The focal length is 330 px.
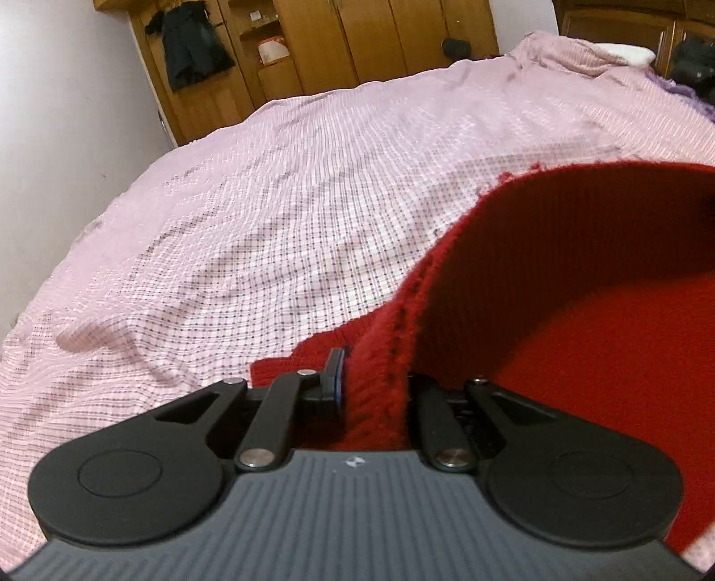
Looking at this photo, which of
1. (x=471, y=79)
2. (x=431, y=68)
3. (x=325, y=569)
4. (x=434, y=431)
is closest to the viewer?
(x=325, y=569)

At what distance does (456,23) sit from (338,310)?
2605 millimetres

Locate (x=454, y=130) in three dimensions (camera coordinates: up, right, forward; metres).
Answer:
(0.215, 0.135, 0.429)

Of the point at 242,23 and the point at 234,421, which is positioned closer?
the point at 234,421

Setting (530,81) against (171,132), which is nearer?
(530,81)

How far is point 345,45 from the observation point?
6.347ft

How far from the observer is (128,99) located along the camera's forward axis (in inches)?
79.01

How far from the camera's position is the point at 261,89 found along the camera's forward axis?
250.1 centimetres

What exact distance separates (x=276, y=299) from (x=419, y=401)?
0.633 feet

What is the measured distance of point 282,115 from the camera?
0.909m

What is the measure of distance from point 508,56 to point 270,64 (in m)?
1.805

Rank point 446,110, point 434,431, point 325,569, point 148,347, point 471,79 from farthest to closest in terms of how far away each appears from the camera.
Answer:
point 471,79, point 446,110, point 148,347, point 434,431, point 325,569

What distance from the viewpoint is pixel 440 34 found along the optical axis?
1897mm

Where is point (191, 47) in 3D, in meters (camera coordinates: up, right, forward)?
(1.968, -1.406, 2.029)

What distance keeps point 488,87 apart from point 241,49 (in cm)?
259.3

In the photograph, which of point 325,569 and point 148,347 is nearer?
point 325,569

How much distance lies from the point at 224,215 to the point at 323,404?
0.382 m

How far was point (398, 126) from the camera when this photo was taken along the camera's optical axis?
0.527m

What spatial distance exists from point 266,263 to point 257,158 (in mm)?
383

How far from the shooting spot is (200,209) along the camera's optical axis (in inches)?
18.16

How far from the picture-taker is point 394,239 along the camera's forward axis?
273 mm

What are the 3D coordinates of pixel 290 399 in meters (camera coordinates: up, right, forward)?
(-0.031, -0.018, 0.083)

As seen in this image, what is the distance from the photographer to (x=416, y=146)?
424mm
